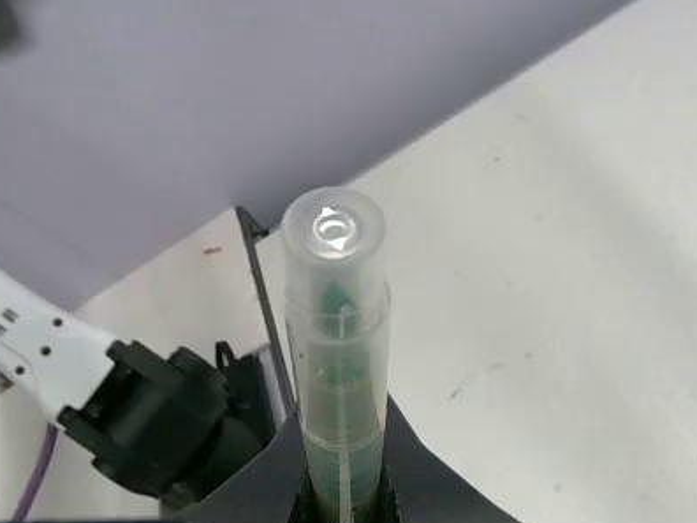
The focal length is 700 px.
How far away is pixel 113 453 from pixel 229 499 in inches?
13.37

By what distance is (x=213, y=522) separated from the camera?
0.076 metres

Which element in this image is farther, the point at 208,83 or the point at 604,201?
the point at 208,83

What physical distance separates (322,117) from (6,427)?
44.3 cm

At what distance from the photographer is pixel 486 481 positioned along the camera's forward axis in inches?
16.38

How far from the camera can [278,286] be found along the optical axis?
621 mm

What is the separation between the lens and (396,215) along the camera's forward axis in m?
0.599

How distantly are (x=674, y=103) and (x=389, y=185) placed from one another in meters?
0.238

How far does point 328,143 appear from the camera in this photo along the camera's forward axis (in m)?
0.688

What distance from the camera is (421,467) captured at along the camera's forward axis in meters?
0.096

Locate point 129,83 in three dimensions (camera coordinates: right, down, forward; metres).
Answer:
(-0.187, -0.152, 0.603)

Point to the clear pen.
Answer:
(340, 349)

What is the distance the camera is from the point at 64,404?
1.306 feet

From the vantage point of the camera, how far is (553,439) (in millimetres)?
411

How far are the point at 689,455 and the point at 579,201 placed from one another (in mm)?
207

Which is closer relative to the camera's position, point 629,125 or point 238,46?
point 629,125

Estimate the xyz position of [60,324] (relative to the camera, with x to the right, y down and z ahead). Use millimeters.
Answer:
(-172, 38, 413)

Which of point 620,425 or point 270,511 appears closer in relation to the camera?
point 270,511
